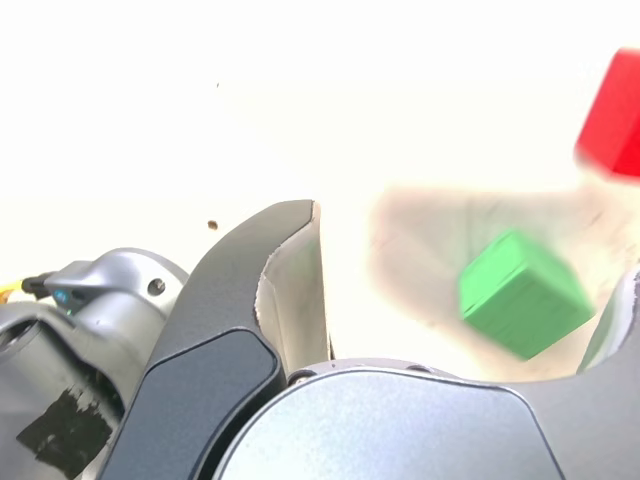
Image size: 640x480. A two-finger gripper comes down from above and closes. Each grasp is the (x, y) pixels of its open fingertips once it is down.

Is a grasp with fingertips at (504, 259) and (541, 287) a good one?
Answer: No

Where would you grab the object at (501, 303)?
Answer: [[428, 263], [607, 297]]

